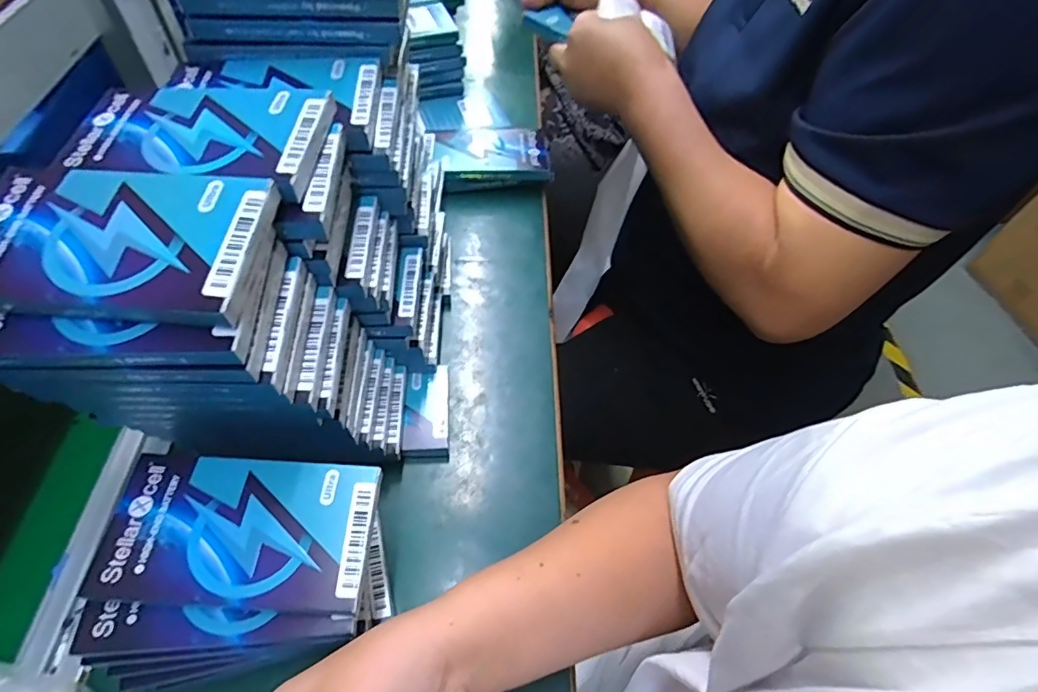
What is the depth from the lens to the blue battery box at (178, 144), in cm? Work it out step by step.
Edge pixels: (90, 114), (323, 148)
Real span parallel to the image plane ≈ 12.5 cm
Span in pixels = sqrt((323 - 90)^2 + (148 - 114)^2) = 235 px
Focal length ≈ 500 px
Distance from the camera = focal length * real span / span in pixels = 500 * 12.5 / 235 = 26.6 cm
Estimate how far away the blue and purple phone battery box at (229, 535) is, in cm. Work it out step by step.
Edge pixels: (106, 529), (369, 546)
Real span parallel to the image plane ≈ 13.9 cm
Span in pixels = sqrt((369 - 106)^2 + (546 - 529)^2) = 264 px
Distance from the camera = focal length * real span / span in pixels = 500 * 13.9 / 264 = 26.3 cm
